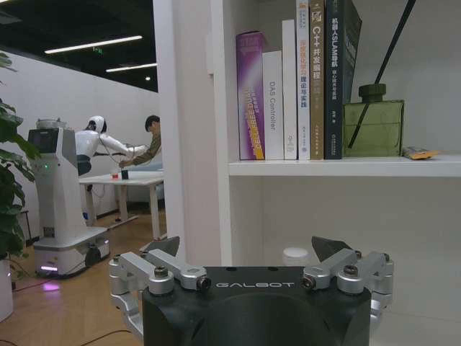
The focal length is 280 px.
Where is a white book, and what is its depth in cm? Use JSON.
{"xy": [272, 86], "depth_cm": 44.7}
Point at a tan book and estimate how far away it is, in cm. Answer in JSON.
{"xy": [318, 63], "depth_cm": 41.6}
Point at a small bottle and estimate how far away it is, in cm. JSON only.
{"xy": [378, 138], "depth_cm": 45.7}
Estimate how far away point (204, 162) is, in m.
0.706
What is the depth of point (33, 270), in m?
2.609
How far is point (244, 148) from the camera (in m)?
0.475
